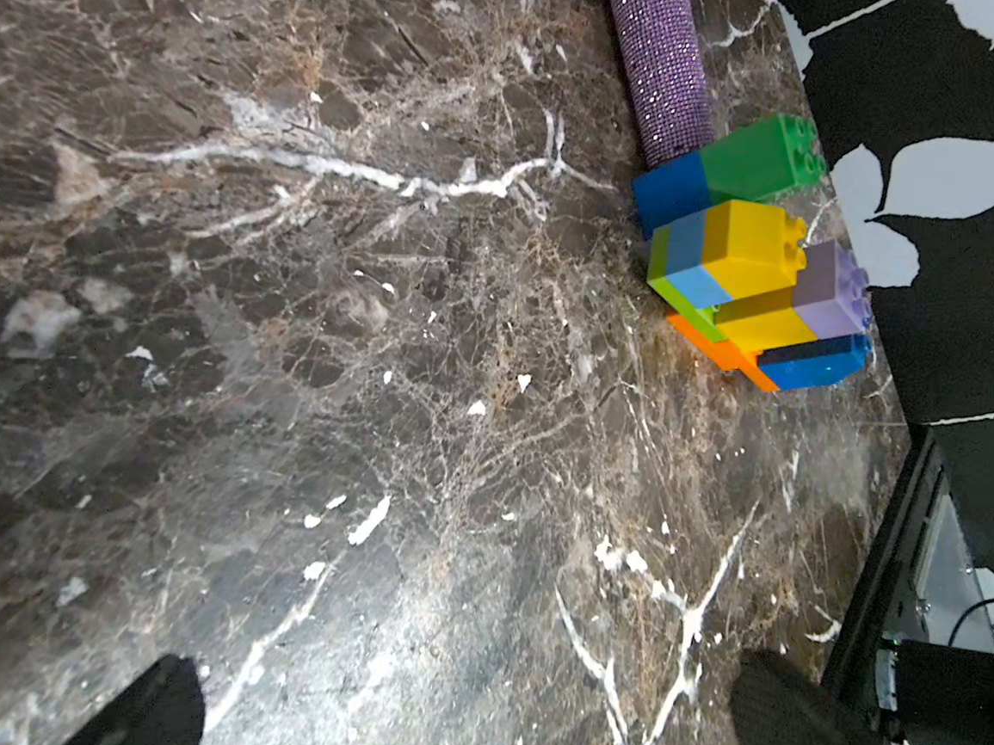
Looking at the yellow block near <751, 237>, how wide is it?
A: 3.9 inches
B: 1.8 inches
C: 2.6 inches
B
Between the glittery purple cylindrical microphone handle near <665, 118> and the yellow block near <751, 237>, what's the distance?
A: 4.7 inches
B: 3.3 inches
B
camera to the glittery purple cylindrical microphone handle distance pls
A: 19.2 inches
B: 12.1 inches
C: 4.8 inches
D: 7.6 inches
B
